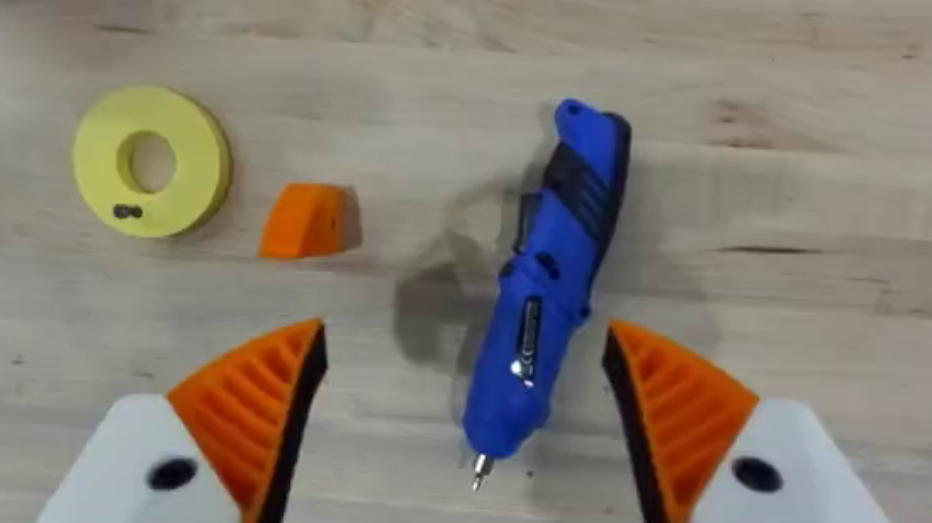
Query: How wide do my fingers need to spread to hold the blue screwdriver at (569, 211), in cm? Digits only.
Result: 5.3
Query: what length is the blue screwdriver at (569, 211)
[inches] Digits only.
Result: 7.9
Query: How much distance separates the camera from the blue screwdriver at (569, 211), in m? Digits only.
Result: 0.337
